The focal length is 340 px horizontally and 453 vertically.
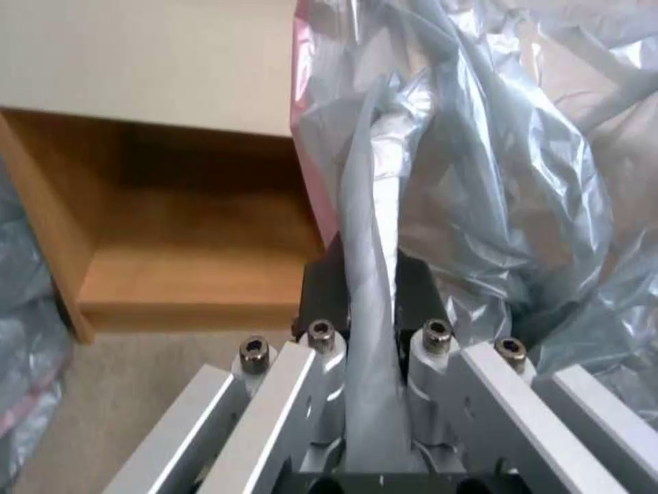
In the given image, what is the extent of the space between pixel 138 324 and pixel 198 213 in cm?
16.2

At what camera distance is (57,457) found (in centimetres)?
39.9

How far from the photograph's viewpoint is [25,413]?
1.272 feet

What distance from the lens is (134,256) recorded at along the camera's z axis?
1.620 ft

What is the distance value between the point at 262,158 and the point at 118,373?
1.250 ft

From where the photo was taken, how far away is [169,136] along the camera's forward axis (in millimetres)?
647

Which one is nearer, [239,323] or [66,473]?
[66,473]

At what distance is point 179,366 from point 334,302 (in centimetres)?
45.2

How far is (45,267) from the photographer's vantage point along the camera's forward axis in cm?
40.0

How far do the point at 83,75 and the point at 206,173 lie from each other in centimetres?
33.8

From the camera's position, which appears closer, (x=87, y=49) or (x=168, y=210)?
(x=87, y=49)

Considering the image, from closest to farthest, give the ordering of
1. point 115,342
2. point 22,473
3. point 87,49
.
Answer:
point 87,49, point 22,473, point 115,342

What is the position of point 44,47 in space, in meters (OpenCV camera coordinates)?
(-0.234, -0.123, 0.273)

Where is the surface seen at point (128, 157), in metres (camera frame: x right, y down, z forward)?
(-0.368, -0.123, 0.610)

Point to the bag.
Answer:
[473,171]

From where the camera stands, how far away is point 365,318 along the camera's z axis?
103 mm

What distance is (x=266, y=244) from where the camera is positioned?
554 mm

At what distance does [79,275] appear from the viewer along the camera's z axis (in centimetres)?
44.3
